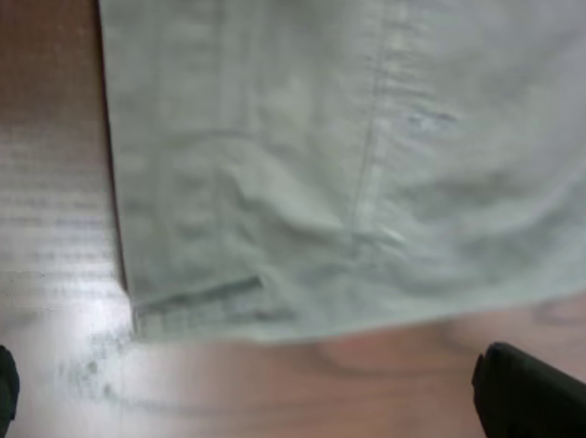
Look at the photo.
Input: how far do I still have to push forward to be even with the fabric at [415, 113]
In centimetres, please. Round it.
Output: Still 14cm.
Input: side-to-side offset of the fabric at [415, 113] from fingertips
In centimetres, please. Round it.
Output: Should be 8cm right.
